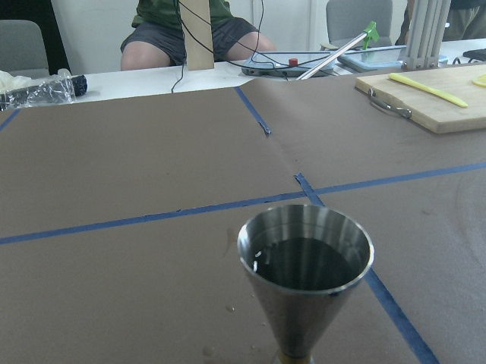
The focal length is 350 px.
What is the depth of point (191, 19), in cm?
116.8
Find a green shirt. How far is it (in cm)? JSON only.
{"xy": [159, 11], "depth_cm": 146.5}
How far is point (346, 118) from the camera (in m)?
0.53
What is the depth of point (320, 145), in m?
0.46
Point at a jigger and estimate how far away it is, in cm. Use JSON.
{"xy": [304, 253], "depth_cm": 14.5}
